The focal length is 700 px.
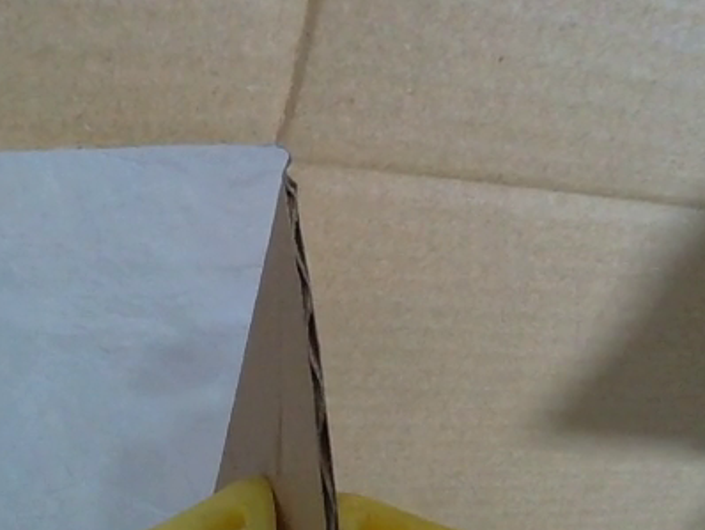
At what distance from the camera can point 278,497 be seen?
8.2 centimetres

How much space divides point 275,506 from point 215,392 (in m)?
0.236

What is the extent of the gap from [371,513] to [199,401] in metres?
0.234

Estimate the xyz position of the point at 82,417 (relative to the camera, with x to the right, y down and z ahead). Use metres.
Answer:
(-0.112, 0.063, 0.281)

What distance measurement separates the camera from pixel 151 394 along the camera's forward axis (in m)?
0.300

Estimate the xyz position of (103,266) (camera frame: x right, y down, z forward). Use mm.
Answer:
(-131, 1, 358)

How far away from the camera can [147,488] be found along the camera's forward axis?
0.863 feet

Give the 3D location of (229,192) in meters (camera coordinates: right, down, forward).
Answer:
(-0.081, -0.047, 0.451)

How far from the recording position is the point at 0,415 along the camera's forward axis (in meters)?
0.269

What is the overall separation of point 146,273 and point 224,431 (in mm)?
110

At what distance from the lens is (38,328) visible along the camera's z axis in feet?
1.021

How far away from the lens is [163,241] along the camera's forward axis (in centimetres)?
38.9

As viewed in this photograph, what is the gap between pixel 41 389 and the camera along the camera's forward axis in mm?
285

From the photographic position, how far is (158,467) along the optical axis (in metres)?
0.273

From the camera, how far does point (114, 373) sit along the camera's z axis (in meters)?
0.304
